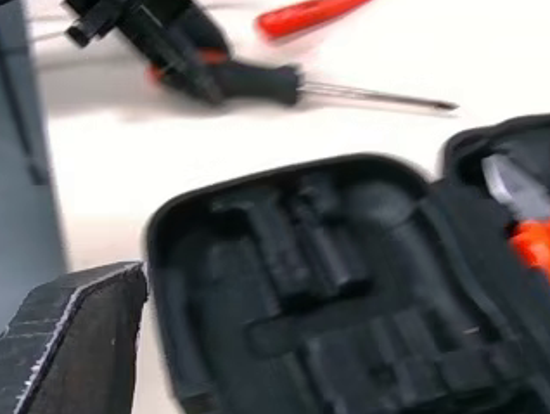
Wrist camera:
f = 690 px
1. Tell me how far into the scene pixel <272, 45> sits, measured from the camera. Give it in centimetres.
around 44.6 centimetres
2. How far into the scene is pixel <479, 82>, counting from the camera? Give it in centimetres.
around 41.9 centimetres
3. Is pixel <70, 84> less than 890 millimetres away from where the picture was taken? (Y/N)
Y
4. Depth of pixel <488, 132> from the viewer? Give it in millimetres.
around 345 millimetres
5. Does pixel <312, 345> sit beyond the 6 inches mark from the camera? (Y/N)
Y
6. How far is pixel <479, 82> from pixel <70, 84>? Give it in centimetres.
around 24.4 centimetres
